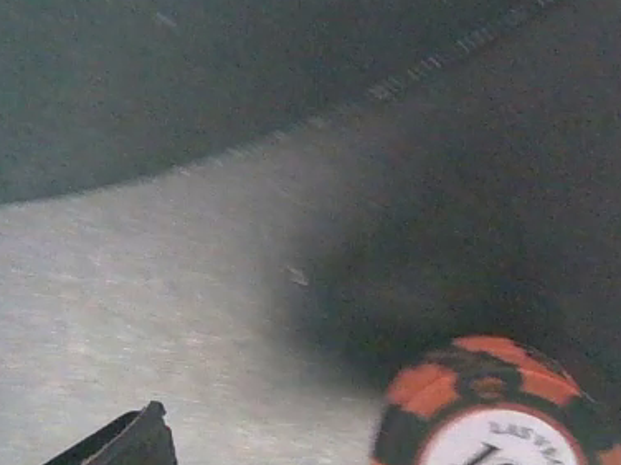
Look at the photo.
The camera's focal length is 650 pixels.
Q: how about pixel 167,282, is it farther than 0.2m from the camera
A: Nope.
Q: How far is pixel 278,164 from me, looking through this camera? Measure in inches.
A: 4.7in.
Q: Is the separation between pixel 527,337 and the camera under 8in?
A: Yep.
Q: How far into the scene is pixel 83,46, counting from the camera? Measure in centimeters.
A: 12.1cm.
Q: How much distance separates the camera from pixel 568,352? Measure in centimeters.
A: 11.5cm.
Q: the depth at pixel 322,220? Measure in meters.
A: 0.120m.
